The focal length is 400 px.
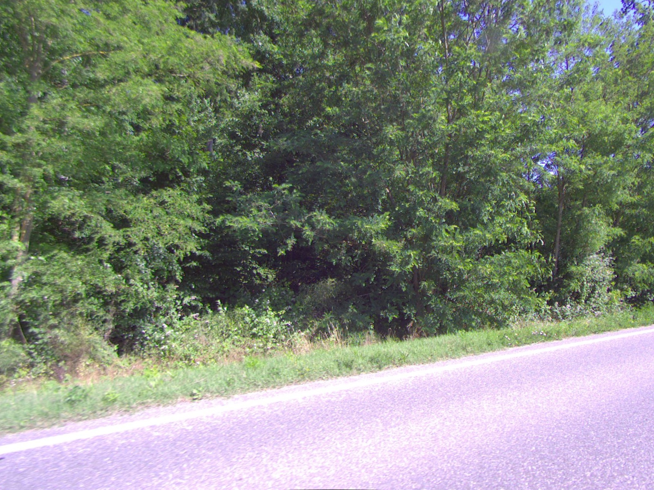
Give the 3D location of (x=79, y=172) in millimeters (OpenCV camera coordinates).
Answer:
(-4352, -1223, 7202)

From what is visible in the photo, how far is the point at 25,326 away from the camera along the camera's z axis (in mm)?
8073

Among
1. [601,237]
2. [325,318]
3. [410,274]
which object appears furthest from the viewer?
[601,237]

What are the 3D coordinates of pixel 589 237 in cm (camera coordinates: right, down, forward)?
(850, -24, 1285)

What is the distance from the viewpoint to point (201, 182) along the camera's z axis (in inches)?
480

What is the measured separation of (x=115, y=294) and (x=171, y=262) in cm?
144

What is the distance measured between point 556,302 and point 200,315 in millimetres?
11368

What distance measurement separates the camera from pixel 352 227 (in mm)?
8482

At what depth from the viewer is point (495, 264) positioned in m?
9.23

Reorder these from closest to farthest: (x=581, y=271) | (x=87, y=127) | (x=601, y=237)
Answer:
(x=87, y=127), (x=581, y=271), (x=601, y=237)

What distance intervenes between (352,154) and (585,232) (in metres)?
8.39

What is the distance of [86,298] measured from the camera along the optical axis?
772 centimetres

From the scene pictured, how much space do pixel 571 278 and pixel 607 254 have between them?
3400mm

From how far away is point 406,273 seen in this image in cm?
1016

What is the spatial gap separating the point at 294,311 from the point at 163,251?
3.42m

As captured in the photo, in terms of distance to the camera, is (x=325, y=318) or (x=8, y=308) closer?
(x=8, y=308)

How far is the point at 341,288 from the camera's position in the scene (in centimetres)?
1139

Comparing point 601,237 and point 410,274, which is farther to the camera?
point 601,237

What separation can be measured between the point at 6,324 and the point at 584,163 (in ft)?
48.8

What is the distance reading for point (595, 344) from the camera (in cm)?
665

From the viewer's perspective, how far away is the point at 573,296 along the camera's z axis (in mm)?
13113

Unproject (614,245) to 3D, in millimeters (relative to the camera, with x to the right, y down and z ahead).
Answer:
(11364, 28, 15626)
